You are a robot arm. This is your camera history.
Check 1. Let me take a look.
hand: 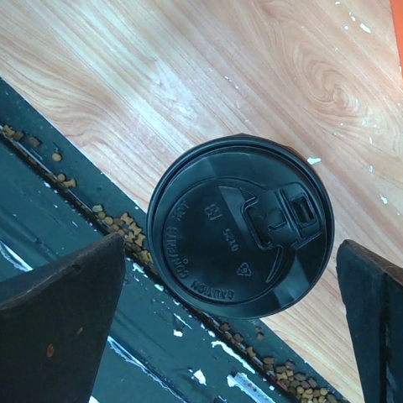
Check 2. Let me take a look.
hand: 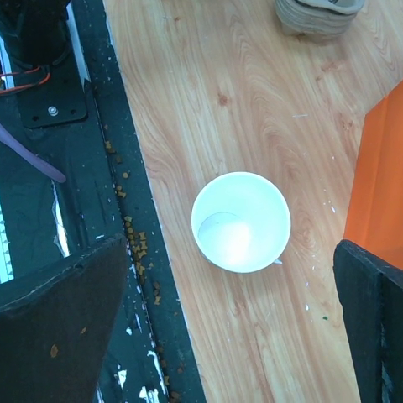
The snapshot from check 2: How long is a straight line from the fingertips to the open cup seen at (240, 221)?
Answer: 0.278 meters
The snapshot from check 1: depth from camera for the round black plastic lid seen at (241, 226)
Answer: 0.159 meters
